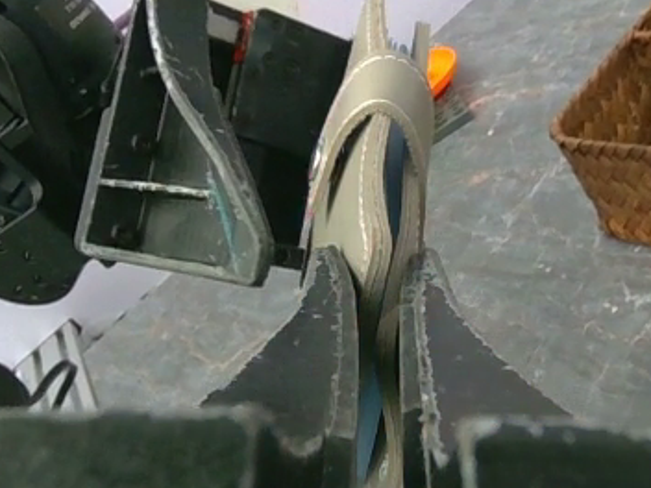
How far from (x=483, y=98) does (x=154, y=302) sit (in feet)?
1.181

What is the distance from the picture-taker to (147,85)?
264mm

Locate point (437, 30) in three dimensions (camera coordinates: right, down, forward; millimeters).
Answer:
(121, -230, 836)

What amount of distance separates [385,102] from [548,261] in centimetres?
35.4

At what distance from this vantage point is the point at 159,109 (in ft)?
0.872

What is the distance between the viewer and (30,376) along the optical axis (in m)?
0.816

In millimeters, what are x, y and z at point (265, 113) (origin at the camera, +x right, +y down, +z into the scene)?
(-22, -49, 296)

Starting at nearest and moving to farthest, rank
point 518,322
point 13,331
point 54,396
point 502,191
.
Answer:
point 518,322 → point 502,191 → point 54,396 → point 13,331

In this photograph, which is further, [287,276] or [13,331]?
[13,331]

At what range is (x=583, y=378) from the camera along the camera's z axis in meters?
0.404

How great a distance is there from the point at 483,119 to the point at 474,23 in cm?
19.3

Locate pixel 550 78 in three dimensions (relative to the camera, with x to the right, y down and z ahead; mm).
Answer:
(183, -134, 627)

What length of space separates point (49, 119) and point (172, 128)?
10.6 centimetres

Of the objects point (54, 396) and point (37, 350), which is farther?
point (37, 350)

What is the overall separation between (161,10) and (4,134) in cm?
12.3

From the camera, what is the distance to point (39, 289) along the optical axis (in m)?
0.389

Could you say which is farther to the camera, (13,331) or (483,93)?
(13,331)

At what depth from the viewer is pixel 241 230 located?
0.218 meters

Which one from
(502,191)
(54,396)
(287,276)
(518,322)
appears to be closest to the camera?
(518,322)

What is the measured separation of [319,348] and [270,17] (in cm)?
22.0

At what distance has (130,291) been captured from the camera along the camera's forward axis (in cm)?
86.7

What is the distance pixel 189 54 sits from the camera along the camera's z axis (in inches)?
9.98

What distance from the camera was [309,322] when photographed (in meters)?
0.107
